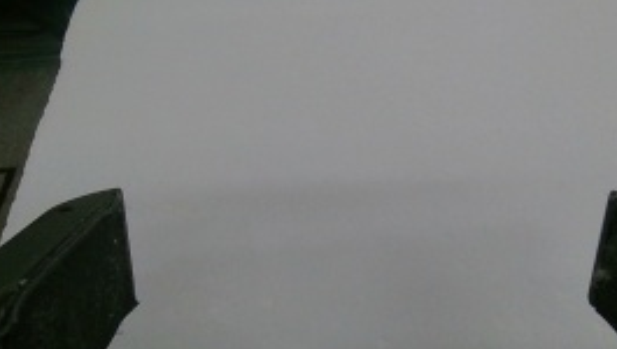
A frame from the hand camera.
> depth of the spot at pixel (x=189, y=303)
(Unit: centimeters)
15.3 centimeters
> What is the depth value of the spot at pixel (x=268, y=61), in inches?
9.0 inches
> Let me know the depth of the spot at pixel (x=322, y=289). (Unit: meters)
0.156 meters
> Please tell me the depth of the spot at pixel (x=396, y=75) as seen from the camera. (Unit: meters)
0.222 meters
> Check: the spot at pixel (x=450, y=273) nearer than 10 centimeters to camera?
no
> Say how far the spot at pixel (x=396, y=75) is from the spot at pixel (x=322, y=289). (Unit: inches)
4.3 inches
